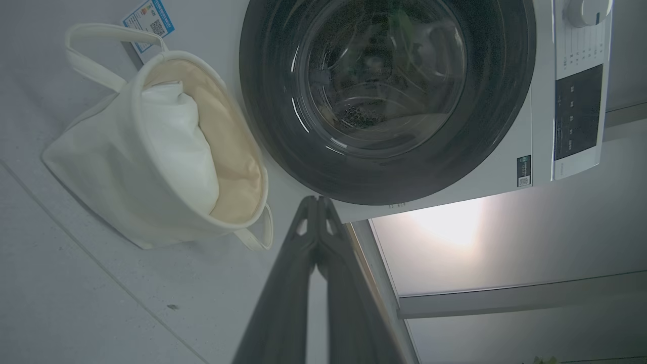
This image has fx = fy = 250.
Question: Work out how far the spot at pixel (348, 39) is from the camera's viewpoint.
A: 86.6 centimeters
B: 45.8 centimeters
C: 12.8 centimeters
D: 24.2 centimeters
Answer: B: 45.8 centimeters

Question: Work out how far the control panel near (579, 117) is from the camera's viewpoint.
A: 38.8 centimeters
B: 69.0 centimeters
C: 122.7 centimeters
Answer: A: 38.8 centimeters

Question: Work out how far the spot at pixel (579, 103) is from the camera's viewpoint.
A: 37.9 centimeters
B: 166.9 centimeters
C: 79.6 centimeters
Answer: A: 37.9 centimeters

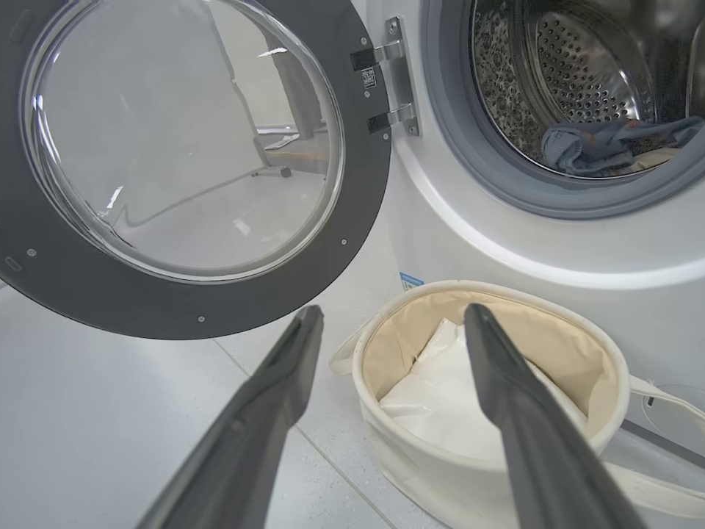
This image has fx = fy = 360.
Question: Work out how far the basket near (587, 367) is from the camera's viewpoint.
A: 27.2 centimeters
B: 39.3 centimeters
Answer: B: 39.3 centimeters

Question: Work out how far the spot at pixel (284, 139) is from the camera's viewpoint.
A: 9.8 centimeters
B: 42.2 centimeters
C: 20.3 centimeters
Answer: B: 42.2 centimeters

Question: Work out how far the spot at pixel (174, 314) is from the camera's viewpoint.
A: 16.2 centimeters
B: 26.5 centimeters
C: 43.5 centimeters
D: 9.9 centimeters
Answer: C: 43.5 centimeters

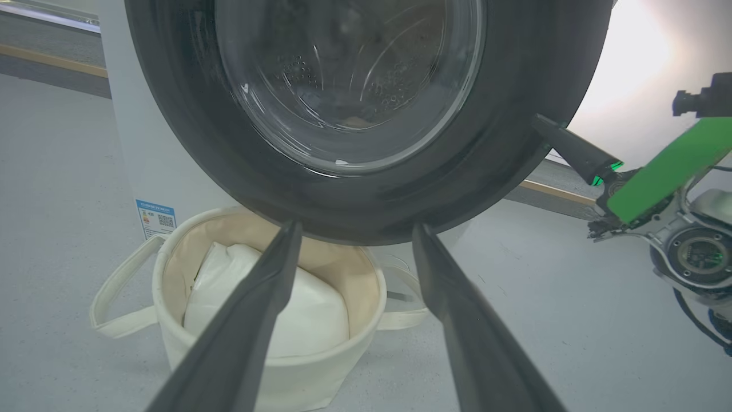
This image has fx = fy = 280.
Question: Work out how far the spot at pixel (311, 272) is from the camera's viewpoint.
A: 29.2 centimeters
B: 189.3 centimeters
C: 101.6 centimeters
D: 54.5 centimeters
Answer: D: 54.5 centimeters

Question: Work out how far the spot at pixel (576, 242) is from the camera's viewpoint.
A: 231.0 centimeters
B: 112.5 centimeters
Answer: B: 112.5 centimeters

Question: Work out how far the spot at pixel (668, 306) is from the camera's viewpoint.
A: 179.4 centimeters
B: 94.7 centimeters
Answer: B: 94.7 centimeters

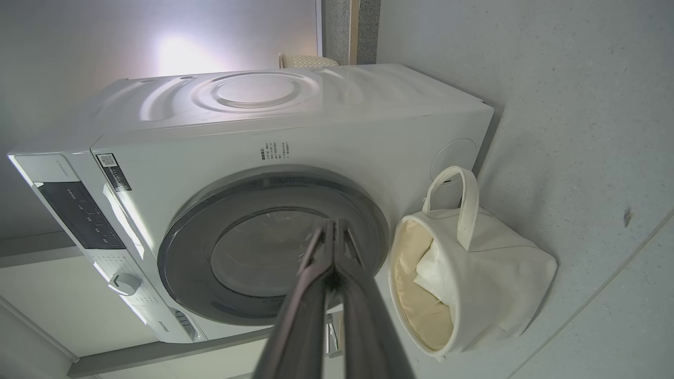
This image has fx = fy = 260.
Question: Work out how far the wall near (179, 47) is from the camera's viewpoint.
A: 104.9 centimeters
B: 21.6 centimeters
C: 36.6 centimeters
D: 62.0 centimeters
Answer: A: 104.9 centimeters

Question: Work out how far the spot at pixel (188, 90) is from the camera's viewpoint.
A: 53.6 centimeters
B: 32.8 centimeters
Answer: A: 53.6 centimeters

Question: Work out how far the spot at pixel (369, 162) is from the camera's viewpoint.
A: 49.0 centimeters
B: 168.1 centimeters
C: 26.4 centimeters
D: 90.7 centimeters
Answer: A: 49.0 centimeters

